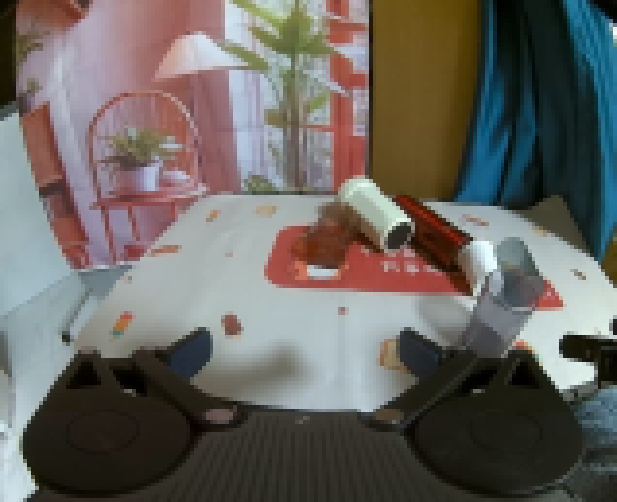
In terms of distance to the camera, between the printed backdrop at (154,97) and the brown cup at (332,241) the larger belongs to the printed backdrop.
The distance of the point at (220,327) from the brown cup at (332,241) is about 7.4 inches.
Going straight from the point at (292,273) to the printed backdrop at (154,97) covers 26.6 inches.
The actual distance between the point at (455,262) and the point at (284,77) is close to 24.7 inches.
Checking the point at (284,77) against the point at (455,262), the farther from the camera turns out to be the point at (284,77).
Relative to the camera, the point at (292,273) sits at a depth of 16.7 inches.
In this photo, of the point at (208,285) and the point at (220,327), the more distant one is the point at (208,285).
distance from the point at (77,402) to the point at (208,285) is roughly 14.3 inches
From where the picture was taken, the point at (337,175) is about 32.9 inches away.
